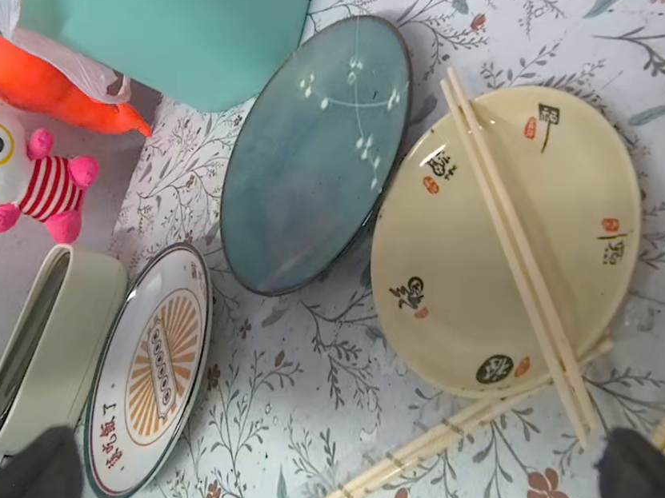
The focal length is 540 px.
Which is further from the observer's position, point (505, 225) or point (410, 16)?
point (410, 16)

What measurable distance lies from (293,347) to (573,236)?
204 millimetres

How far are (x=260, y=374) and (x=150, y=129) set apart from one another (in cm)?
47.8

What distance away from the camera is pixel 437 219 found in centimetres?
31.8

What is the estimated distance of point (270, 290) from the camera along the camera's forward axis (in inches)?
15.04

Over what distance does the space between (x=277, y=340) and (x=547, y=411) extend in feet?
0.671

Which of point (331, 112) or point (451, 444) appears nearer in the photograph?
point (451, 444)

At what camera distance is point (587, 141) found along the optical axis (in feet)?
0.824

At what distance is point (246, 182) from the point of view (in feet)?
1.526

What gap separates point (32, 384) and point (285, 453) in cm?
34.3

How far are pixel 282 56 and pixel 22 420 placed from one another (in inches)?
16.70

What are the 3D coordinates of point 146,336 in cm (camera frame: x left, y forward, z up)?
(18.1, 54.5, -7.4)

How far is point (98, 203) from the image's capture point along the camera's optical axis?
29.59 inches

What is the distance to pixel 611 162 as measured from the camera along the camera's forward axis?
0.237 meters

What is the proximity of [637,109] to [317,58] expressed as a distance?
0.269 meters

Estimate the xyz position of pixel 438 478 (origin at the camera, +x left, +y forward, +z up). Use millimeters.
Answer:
(-52, 277, -100)

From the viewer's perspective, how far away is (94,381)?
1.831ft

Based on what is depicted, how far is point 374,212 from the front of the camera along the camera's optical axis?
0.328 meters

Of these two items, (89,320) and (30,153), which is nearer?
(89,320)

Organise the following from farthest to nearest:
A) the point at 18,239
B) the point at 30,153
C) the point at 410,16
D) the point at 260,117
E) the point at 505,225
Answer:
1. the point at 18,239
2. the point at 30,153
3. the point at 260,117
4. the point at 410,16
5. the point at 505,225

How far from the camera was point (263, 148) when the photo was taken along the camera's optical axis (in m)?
0.469

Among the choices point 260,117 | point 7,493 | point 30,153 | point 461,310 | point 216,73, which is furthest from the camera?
point 30,153

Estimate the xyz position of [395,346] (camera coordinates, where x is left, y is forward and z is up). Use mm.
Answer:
(-34, 294, -46)
